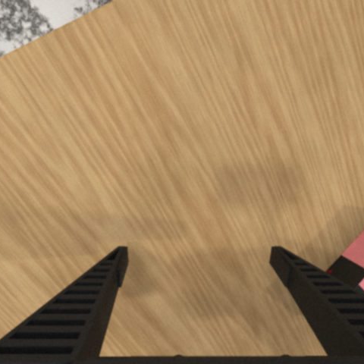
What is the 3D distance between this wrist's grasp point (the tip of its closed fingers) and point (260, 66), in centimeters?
14.2

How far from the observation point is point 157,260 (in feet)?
0.585

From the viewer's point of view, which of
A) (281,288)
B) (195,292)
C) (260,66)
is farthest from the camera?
(281,288)

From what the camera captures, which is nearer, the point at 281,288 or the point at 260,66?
the point at 260,66

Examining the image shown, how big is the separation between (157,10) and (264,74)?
85mm

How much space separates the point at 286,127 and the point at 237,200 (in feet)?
0.224

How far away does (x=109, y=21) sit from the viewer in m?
0.136

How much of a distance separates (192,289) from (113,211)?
9.7 cm

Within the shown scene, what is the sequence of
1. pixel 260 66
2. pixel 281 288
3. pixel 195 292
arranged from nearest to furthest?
pixel 260 66, pixel 195 292, pixel 281 288

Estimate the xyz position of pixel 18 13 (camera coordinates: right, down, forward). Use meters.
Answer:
(-0.473, -0.484, 0.625)

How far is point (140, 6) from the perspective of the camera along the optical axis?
138 mm

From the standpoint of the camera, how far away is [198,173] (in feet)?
0.561

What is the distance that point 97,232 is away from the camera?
0.162 m

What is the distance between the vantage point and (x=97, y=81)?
0.463 feet

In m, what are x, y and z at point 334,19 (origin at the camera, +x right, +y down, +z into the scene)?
(0.113, -0.120, 0.170)

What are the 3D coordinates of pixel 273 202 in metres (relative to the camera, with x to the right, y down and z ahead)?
(0.077, 0.017, 0.192)

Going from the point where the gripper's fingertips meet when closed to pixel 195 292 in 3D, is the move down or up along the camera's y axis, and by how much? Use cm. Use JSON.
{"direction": "down", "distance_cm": 4.3}

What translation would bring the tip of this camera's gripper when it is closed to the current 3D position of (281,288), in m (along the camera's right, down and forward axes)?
(0.082, 0.049, 0.055)

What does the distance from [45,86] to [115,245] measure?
4.60 inches

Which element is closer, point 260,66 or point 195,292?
point 260,66

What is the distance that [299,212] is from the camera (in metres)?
0.201

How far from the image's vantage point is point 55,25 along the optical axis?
0.653 metres

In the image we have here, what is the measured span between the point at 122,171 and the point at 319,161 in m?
0.163

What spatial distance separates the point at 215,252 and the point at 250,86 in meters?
0.134

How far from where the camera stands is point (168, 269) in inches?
7.18
